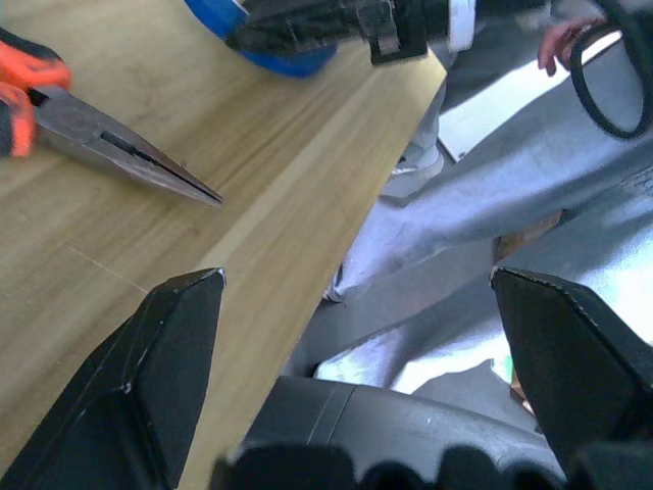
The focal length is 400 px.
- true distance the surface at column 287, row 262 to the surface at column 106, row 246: 8.6 cm
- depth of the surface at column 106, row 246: 15.7 cm
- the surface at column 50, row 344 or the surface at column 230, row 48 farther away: the surface at column 230, row 48
